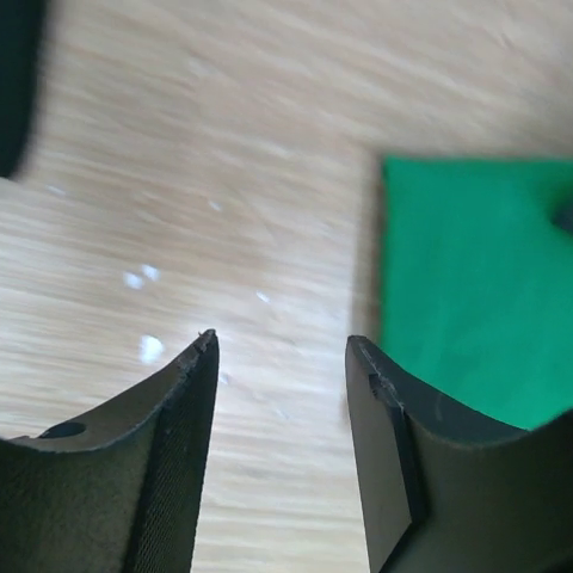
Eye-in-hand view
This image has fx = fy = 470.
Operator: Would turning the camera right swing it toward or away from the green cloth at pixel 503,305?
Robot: toward
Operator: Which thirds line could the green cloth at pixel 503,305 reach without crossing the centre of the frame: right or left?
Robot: right
